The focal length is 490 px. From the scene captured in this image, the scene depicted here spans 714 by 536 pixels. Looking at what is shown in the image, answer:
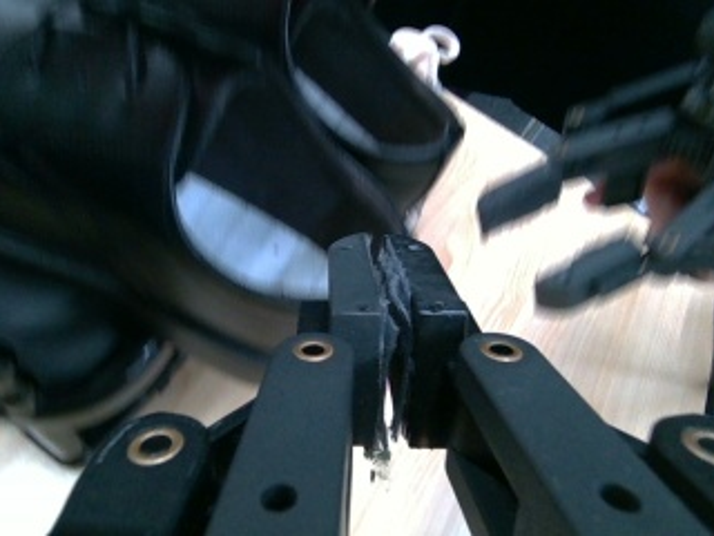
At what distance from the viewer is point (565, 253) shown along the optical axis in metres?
0.48

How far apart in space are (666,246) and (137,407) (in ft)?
0.95

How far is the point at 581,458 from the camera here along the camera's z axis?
0.05 meters

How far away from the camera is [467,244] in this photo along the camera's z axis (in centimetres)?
44.8

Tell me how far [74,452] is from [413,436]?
0.25 m

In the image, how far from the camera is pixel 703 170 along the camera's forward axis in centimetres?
20.5

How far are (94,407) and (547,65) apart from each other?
45.39 inches

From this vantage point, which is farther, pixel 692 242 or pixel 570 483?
pixel 692 242

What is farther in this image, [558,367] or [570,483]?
[558,367]

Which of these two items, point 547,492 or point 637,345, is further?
point 637,345

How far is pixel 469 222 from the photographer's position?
1.526 ft

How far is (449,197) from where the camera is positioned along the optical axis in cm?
47.4

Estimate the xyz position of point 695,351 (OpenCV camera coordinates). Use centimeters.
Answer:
(30.7, 7.6, 45.7)

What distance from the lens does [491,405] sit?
64 millimetres

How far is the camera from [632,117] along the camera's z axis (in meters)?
0.22

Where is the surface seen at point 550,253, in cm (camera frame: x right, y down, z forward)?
(18.3, -1.4, 47.2)

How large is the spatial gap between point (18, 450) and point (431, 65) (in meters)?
0.44
